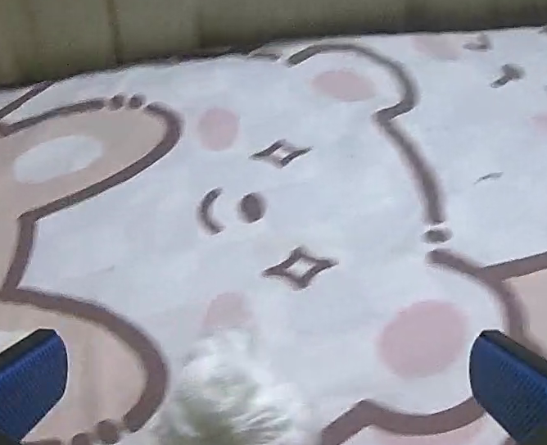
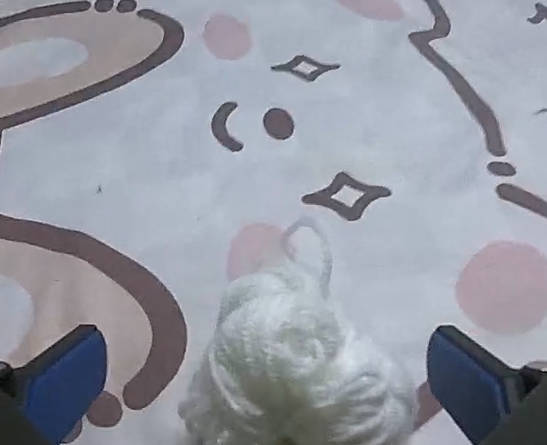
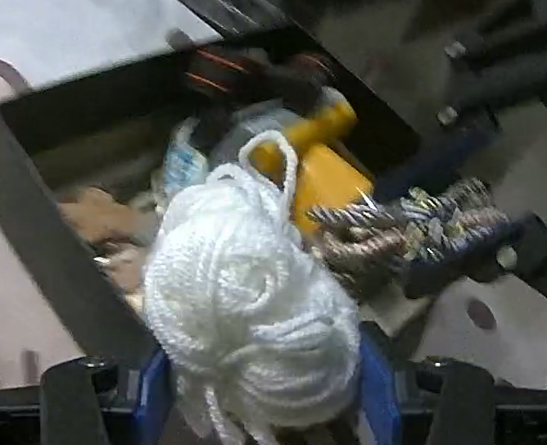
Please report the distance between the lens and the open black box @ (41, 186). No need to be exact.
Maybe 22 centimetres.

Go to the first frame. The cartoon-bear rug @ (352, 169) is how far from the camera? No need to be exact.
Looks like 39 centimetres.

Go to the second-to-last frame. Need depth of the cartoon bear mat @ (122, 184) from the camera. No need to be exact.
Maybe 26 centimetres.

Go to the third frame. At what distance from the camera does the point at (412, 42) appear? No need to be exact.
I'd say 87 centimetres.

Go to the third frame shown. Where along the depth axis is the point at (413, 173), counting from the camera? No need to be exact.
About 24 centimetres from the camera.

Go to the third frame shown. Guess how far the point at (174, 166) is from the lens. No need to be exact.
Roughly 30 centimetres from the viewpoint.

